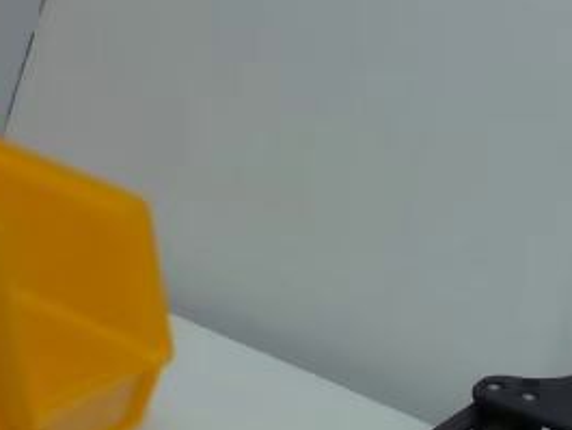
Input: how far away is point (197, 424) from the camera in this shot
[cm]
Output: 68.4 centimeters
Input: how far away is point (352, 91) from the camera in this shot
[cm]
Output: 86.1 centimeters
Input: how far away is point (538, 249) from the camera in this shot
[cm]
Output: 84.6 centimeters
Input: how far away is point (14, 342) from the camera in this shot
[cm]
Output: 44.4 centimeters
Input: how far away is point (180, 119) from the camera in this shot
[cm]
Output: 88.8 centimeters
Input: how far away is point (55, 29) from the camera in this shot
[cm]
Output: 90.1 centimeters
